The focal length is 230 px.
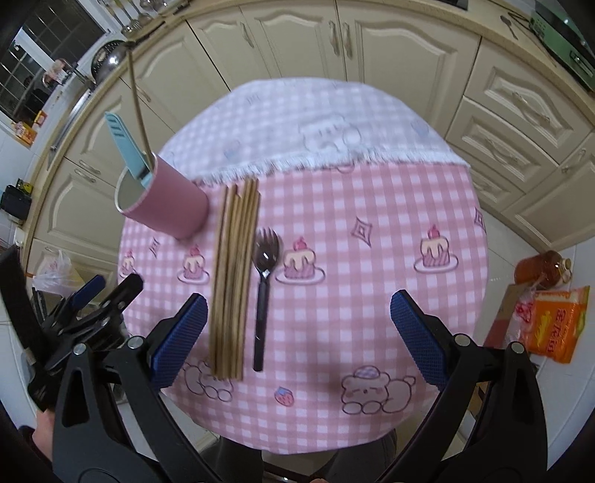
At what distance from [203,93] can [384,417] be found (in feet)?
4.849

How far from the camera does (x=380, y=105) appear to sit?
28.7cm

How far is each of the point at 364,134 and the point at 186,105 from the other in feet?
3.840

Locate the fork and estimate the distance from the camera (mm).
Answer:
(263, 286), 252 mm

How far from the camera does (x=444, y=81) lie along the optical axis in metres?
0.461

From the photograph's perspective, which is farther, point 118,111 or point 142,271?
point 118,111

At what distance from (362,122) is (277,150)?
0.124 meters

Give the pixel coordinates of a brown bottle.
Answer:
(539, 268)

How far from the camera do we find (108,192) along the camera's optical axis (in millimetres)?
863

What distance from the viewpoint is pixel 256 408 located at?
20.9 centimetres

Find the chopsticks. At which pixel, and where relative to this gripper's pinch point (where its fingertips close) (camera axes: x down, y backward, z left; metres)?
(234,279), offset (0.024, -0.135, 0.079)

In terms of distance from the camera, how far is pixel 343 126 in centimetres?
28.7

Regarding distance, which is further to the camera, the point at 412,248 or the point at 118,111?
the point at 118,111

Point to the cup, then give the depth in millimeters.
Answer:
(167, 208), 236 millimeters

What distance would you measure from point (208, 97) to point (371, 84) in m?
0.949

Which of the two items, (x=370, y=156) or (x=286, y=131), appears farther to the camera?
(x=286, y=131)

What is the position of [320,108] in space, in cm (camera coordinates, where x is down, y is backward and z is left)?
(-17.8, -30.7, -3.1)

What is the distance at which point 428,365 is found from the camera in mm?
67

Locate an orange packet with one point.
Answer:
(554, 323)

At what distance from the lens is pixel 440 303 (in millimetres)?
204

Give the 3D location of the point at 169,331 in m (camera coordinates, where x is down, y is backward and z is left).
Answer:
(0.042, -0.076, 0.053)

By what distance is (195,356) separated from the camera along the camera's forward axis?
0.246 meters
